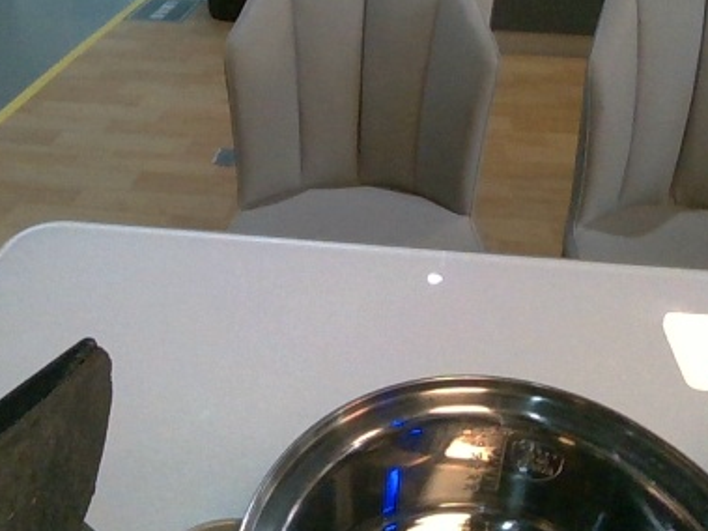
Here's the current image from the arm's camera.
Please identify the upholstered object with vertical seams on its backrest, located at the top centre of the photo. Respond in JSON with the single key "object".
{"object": "chair"}
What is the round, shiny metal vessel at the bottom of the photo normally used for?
It is normally used for holding or cooking food.
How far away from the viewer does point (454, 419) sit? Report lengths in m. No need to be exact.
roughly 0.4 metres
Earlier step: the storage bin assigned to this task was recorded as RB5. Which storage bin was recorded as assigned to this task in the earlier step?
The storage bin recorded for this task was RB5.
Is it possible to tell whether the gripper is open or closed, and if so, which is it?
It cannot be determined clearly.
